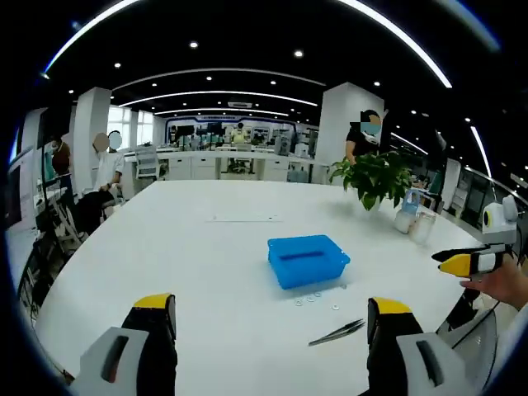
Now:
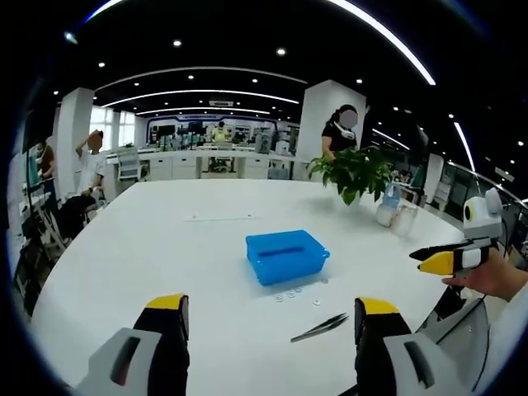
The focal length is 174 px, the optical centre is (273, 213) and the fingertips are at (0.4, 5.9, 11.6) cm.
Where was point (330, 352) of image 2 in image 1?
[346, 357]
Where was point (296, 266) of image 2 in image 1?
[316, 270]
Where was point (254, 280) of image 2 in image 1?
[275, 283]
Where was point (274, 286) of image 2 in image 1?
[294, 290]
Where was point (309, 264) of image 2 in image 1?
[329, 269]
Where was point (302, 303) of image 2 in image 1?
[321, 307]
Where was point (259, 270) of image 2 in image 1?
[280, 273]
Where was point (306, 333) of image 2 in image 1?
[325, 337]
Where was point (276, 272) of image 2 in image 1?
[297, 276]
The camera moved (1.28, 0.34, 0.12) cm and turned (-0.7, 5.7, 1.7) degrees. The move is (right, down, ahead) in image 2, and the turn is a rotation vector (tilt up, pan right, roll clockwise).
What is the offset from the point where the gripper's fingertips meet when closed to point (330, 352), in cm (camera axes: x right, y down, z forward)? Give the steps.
Match in image 1: (346, 357)
Lens distortion: too large to triangulate
Depth ≈ 20.3 cm
Right of the camera ≈ 9.2 cm
Down from the camera ≈ 22.5 cm
From the fingertips = (right, down, depth) - fingertips = (9.2, 22.5, 20.3) - (0.4, 5.9, 11.6) = (8.8, 16.6, 8.7) cm
Would the fingertips close on that exact spot? no
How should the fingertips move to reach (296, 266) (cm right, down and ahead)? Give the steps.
Match in image 1: (316, 270)
Lens distortion: small
Without the rotation = (316, 270) rotated by (0.7, -5.7, -1.7) degrees = (299, 266)
Shift in x = 299 - 296 = 3 px, too small to triangulate
Depth ≈ 34.7 cm
Right of the camera ≈ 4.8 cm
Down from the camera ≈ 10.9 cm
From the fingertips = (right, down, depth) - fingertips = (4.8, 10.9, 34.7) - (0.4, 5.9, 11.6) = (4.4, 5.0, 23.1) cm
Would the fingertips close on that exact spot? no
